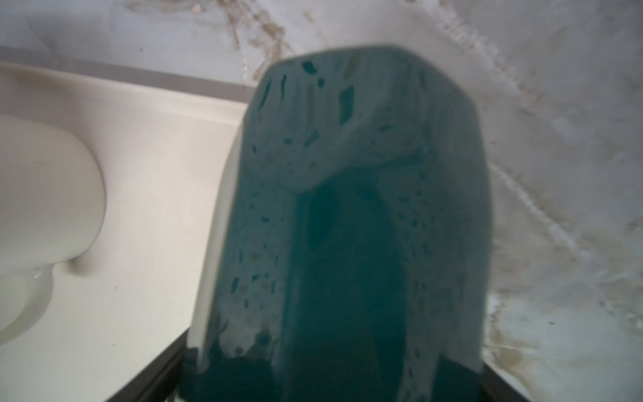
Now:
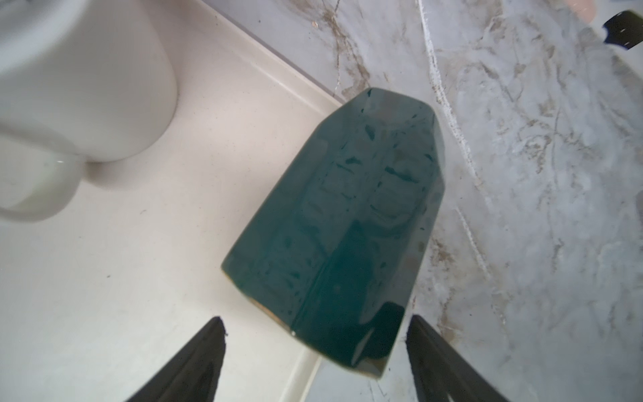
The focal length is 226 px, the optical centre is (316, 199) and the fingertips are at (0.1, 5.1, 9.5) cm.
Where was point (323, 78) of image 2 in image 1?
[226, 73]
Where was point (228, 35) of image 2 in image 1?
[110, 92]
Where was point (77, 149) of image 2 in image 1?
[33, 267]
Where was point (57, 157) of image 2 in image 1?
[31, 275]
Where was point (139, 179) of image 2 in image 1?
[104, 261]
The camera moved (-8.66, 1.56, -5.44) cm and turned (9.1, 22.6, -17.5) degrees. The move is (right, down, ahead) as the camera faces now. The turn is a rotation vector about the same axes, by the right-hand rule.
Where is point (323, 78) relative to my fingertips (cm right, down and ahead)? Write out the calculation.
Match in image 1: (226, 73)
Lens distortion: small
Corrected for the turn = (226, 73) rotated by (-9.1, -22.6, 17.5) degrees = (162, 56)
Shift in x = 162 - 323 = -161 px
Pixels from centre = 162 - 316 = -154 px
Depth = (focal length * move right - pixels from centre * move ahead) / shift = (226 * (-8.66) - (-154) * (-5.44)) / (-161) = (-1957.16 - 837.76) / (-161) = -2794.92 / (-161) = 17.4 cm
Right of the camera ~ 0.5 cm
Down from the camera ~ -8.7 cm
Offset = (right, down, depth) - fingertips = (0.5, -8.7, 17.4) - (0.1, 5.1, 9.5) = (0.4, -13.8, 7.9) cm
Between the fingers? no
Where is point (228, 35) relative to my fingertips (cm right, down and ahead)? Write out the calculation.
Match in image 1: (110, 92)
Lens distortion: small
Corrected for the turn = (110, 92) rotated by (-9.1, -22.6, 17.5) degrees = (-37, -13)
Shift in x = -37 - 228 = -265 px
Pixels from centre = -37 - 316 = -353 px
Depth = (focal length * move right - pixels from centre * move ahead) / shift = (226 * (-8.66) - (-353) * (-5.44)) / (-265) = (-1957.16 - 1920.32) / (-265) = -3877.48 / (-265) = 14.6 cm
Right of the camera ~ -5.8 cm
Down from the camera ~ -9.9 cm
Offset = (right, down, depth) - fingertips = (-5.8, -9.9, 14.6) - (0.1, 5.1, 9.5) = (-5.9, -15.0, 5.1) cm
Between the fingers? no
